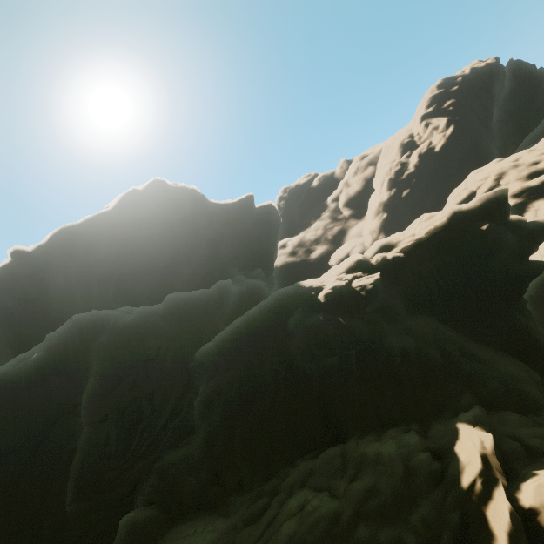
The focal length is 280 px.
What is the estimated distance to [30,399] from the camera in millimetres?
16481

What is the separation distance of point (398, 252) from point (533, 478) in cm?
1402

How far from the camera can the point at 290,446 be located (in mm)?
15514

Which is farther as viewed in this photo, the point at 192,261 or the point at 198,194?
the point at 198,194

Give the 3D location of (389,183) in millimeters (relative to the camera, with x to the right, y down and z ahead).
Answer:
(28191, -21253, 66794)

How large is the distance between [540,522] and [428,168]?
65191 mm

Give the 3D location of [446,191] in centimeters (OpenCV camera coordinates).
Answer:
(3705, -1719, 5920)

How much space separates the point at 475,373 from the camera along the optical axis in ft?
48.7

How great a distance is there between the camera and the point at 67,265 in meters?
35.7

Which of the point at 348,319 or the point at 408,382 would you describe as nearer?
the point at 408,382

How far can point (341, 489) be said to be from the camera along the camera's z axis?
11408mm

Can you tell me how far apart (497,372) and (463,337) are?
3.17m

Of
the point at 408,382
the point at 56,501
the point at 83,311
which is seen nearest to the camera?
the point at 408,382

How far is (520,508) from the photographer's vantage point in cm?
832

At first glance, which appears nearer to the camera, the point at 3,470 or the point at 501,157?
the point at 3,470

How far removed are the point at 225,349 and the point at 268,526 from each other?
9258 mm

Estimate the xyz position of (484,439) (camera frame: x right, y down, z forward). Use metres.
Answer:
(7.78, 6.13, 10.13)

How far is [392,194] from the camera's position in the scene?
65.6 metres

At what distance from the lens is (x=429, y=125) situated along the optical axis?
201ft

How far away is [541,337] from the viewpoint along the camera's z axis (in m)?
17.5

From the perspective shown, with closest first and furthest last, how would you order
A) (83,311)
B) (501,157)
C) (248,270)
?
(83,311), (248,270), (501,157)

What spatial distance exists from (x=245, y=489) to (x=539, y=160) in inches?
1983

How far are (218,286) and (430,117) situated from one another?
64.0 m
